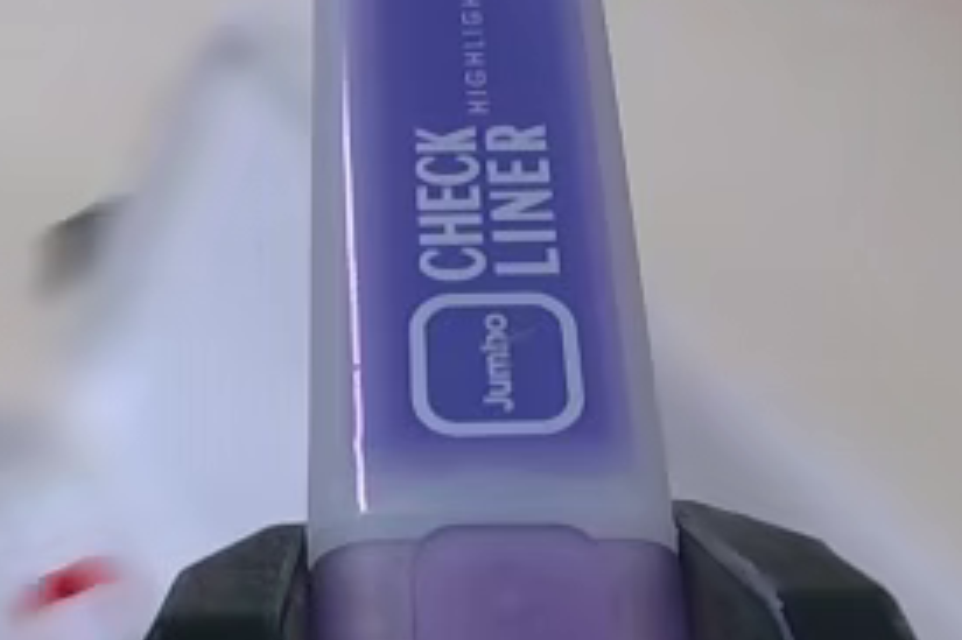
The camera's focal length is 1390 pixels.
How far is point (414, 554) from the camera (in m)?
0.090
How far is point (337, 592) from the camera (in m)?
0.089
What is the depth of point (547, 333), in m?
0.098
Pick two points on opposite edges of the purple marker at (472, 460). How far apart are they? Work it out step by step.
Real size ≈ 2.4 cm
Edges: (312, 468), (661, 452)
Apparent size = √((661 − 312)² + (468 − 452)²) = 349 px
